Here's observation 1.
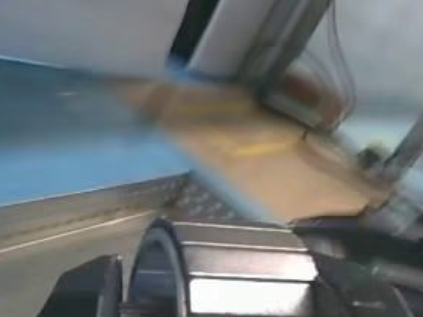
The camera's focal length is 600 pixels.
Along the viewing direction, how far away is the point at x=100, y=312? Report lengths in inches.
3.0
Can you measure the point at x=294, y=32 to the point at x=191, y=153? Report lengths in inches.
18.6
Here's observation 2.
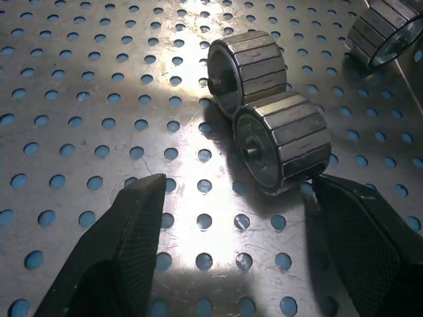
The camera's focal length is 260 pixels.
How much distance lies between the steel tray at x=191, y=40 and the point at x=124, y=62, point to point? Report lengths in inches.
1.7
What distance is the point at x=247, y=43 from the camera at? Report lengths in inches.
4.5
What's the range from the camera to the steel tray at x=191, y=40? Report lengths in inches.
6.3
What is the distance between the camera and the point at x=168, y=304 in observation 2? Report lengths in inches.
3.5
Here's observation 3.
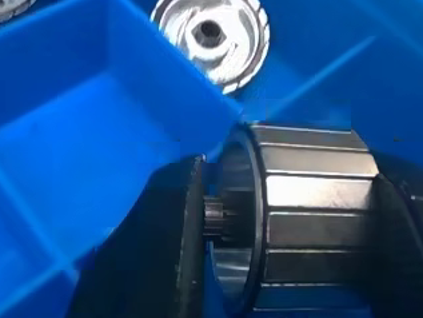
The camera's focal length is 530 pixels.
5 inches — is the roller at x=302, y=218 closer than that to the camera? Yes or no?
Yes.
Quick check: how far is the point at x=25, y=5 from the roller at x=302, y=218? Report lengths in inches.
4.1
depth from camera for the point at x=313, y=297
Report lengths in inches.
3.3
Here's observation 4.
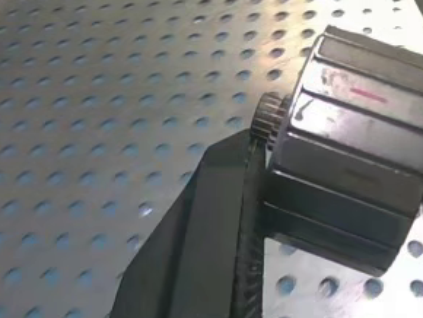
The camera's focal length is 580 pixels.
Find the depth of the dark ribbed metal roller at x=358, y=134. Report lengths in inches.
3.3
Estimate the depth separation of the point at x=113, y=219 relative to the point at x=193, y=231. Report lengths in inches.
6.1
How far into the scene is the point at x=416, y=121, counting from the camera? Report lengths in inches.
3.3
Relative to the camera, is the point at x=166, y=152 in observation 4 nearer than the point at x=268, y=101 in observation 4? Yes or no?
No.
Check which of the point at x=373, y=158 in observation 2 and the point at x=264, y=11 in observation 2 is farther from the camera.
point at x=264, y=11 in observation 2
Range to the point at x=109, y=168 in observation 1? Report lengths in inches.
22.2
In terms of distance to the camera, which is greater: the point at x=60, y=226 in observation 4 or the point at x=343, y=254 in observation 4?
point at x=60, y=226 in observation 4
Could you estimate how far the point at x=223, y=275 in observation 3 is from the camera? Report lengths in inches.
3.6
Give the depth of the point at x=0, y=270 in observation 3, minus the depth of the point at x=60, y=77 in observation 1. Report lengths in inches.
-23.7
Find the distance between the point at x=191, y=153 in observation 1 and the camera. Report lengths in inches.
28.5
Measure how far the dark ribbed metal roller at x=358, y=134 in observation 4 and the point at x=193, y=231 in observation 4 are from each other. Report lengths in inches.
1.2
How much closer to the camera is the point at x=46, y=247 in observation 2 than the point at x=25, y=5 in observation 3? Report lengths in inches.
1.9
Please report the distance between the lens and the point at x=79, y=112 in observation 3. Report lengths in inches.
6.1
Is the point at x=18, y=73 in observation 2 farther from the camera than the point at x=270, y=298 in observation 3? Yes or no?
Yes.
